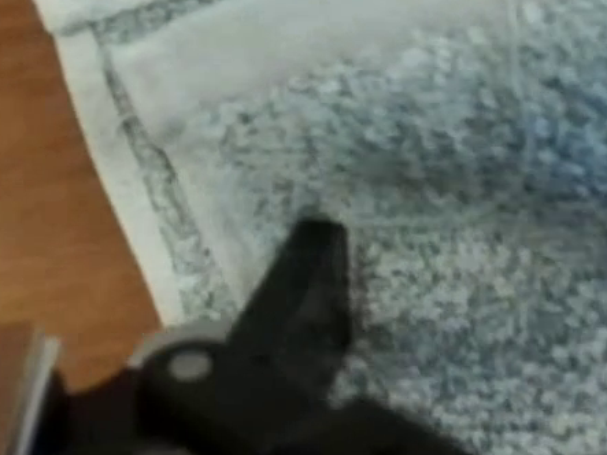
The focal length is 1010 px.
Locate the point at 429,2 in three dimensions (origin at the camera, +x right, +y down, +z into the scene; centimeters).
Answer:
(1.8, -3.3, 14.2)

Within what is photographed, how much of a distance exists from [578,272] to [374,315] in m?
0.034

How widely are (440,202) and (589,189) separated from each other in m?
0.023

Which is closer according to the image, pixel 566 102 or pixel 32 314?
pixel 566 102

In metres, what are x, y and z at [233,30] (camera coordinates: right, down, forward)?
(-0.010, -0.030, 0.153)

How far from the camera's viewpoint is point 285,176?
15.9 centimetres

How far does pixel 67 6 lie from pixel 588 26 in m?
0.080

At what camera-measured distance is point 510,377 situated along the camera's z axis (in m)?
0.164

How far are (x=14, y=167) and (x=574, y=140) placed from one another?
92 mm

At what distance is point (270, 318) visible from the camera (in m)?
0.127

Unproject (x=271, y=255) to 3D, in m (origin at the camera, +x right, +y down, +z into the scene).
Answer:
(-0.005, 0.004, 0.165)

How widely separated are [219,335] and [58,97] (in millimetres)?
63

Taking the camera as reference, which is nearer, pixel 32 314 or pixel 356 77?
pixel 356 77

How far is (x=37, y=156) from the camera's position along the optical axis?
17.2 centimetres

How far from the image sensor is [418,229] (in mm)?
159

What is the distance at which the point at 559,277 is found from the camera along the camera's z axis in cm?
15.6

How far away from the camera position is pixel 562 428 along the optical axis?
165 millimetres

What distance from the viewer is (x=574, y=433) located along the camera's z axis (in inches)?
6.47

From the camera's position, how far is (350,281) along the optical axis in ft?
0.532

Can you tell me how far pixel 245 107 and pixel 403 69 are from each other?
0.085 feet
